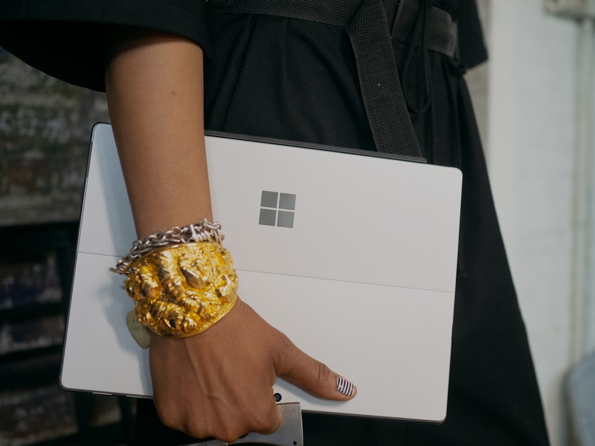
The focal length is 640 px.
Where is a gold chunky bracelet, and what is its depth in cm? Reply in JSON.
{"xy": [183, 288], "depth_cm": 40.9}
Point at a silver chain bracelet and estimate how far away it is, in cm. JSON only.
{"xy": [170, 239], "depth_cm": 40.9}
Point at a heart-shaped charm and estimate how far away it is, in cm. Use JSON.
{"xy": [138, 330], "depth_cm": 47.0}
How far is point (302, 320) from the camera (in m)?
0.476
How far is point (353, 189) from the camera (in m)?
0.487
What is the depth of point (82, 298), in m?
0.475
